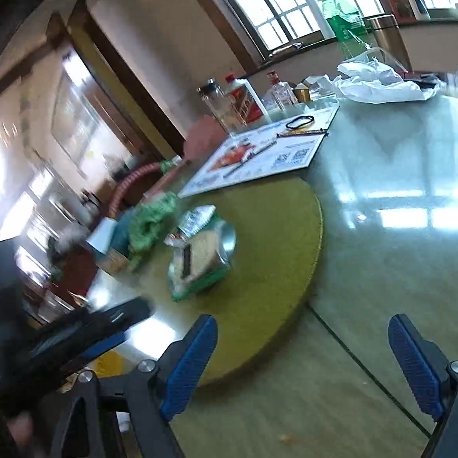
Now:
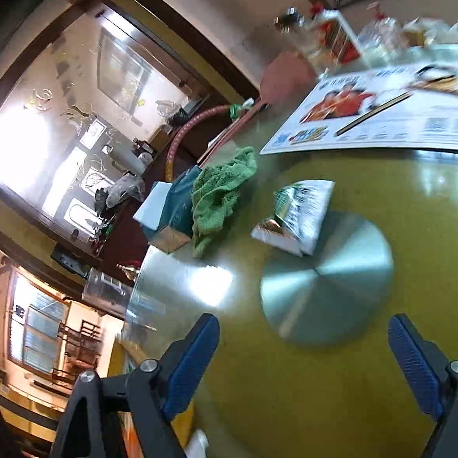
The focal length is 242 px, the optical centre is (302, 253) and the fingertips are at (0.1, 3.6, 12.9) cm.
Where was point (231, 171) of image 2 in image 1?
[157, 208]
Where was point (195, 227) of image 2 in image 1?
[131, 248]
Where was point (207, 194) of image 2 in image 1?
[139, 224]
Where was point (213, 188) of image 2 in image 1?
[144, 219]
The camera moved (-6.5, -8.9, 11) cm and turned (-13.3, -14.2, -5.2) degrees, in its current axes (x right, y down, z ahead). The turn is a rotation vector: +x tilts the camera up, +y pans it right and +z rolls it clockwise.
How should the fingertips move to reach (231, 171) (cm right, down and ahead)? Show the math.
Match in image 1: (157, 208)
Lens distortion: too large to triangulate
Estimated depth ≈ 30.7 cm
Right of the camera ≈ -9.6 cm
Down from the camera ≈ -11.1 cm
From the fingertips = (right, down, depth) − fingertips = (-9.6, -11.1, 30.7) − (0.1, 3.6, 12.9) = (-9.7, -14.7, 17.8) cm
Between the fingers? no
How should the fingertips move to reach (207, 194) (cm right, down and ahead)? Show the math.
Match in image 1: (139, 224)
Lens distortion: too large to triangulate
Estimated depth ≈ 29.1 cm
Right of the camera ≈ -12.4 cm
Down from the camera ≈ -7.6 cm
From the fingertips = (right, down, depth) − fingertips = (-12.4, -7.6, 29.1) − (0.1, 3.6, 12.9) = (-12.5, -11.2, 16.2) cm
Between the fingers? no
